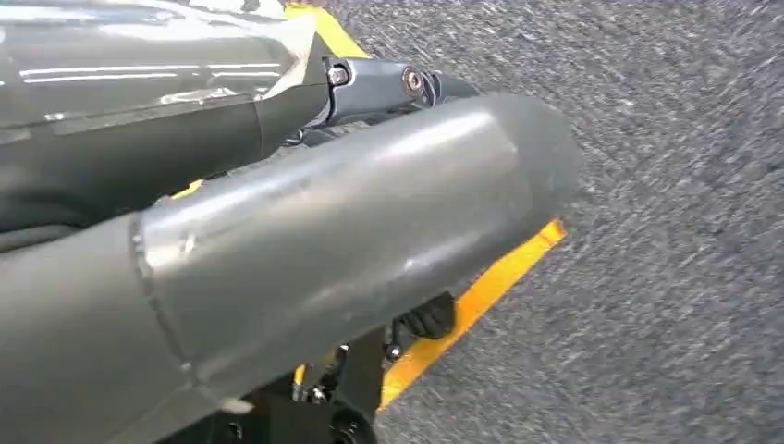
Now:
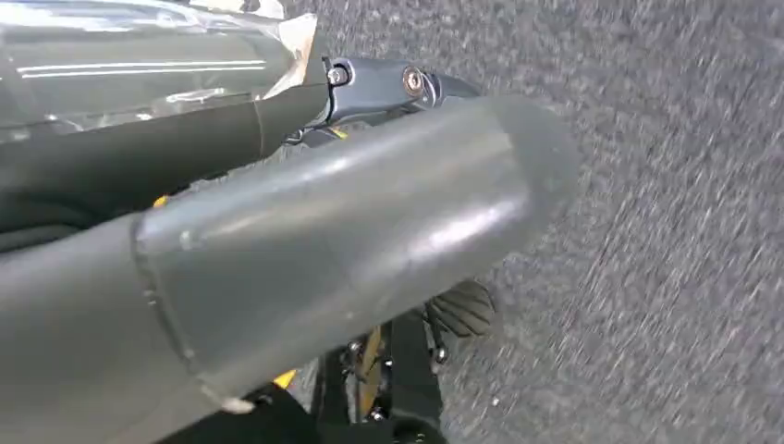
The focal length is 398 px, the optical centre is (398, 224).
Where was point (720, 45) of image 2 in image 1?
[765, 148]
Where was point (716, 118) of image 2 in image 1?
[732, 214]
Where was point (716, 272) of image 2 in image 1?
[674, 350]
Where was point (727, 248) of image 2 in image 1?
[692, 333]
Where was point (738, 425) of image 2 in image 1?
out of view
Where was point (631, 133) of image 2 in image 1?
[650, 200]
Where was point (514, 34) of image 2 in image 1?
[577, 64]
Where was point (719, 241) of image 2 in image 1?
[688, 325]
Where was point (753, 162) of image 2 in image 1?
[747, 265]
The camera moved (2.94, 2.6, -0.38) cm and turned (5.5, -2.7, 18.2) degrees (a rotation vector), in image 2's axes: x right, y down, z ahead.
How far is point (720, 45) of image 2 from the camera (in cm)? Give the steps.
Match in image 1: (765, 148)
Lens distortion: small
With the camera's turn undone = (765, 148) rotated by (-5.5, 2.7, -18.2) degrees = (752, 69)
Disparity in x = 752 - 720 = 32 px
Pixels from centre = 752 - 398 = 354 px
Depth = (focal length * move right - pixels from centre * move ahead) / disparity = (398 * 2.94 - 354 * (-0.38)) / 32 = (1170.12 - (-134.52)) / 32 = 1304.64 / 32 = 40.8 cm
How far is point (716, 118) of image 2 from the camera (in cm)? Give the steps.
Match in image 1: (732, 214)
Lens distortion: small
With the camera's turn undone = (732, 214) rotated by (-5.5, 2.7, -18.2) degrees = (746, 142)
Disparity in x = 746 - 716 = 30 px
Pixels from centre = 746 - 398 = 348 px
Depth = (focal length * move right - pixels from centre * move ahead) / disparity = (398 * 2.94 - 348 * (-0.38)) / 30 = (1170.12 - (-132.24)) / 30 = 1302.36 / 30 = 43.4 cm
